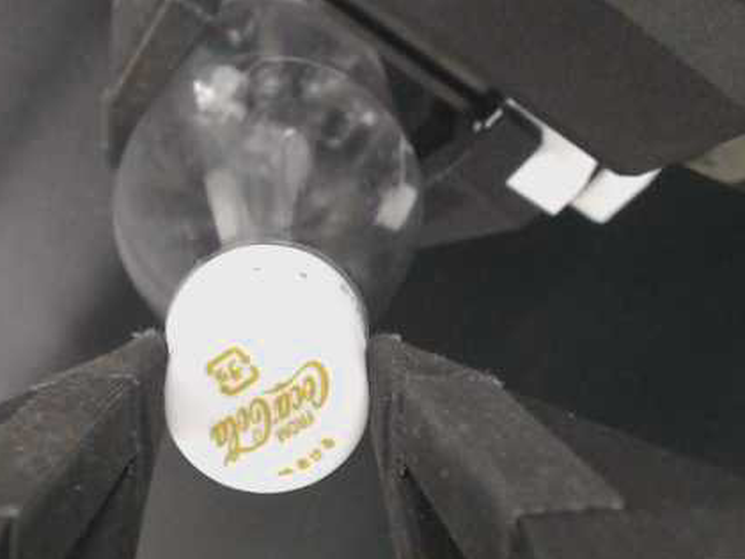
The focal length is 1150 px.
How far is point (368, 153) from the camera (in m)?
0.237
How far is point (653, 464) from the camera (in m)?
0.100
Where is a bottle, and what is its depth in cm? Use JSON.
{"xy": [270, 181], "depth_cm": 22.7}
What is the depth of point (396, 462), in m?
0.147
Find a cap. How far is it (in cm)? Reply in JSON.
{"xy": [266, 323], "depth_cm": 16.9}
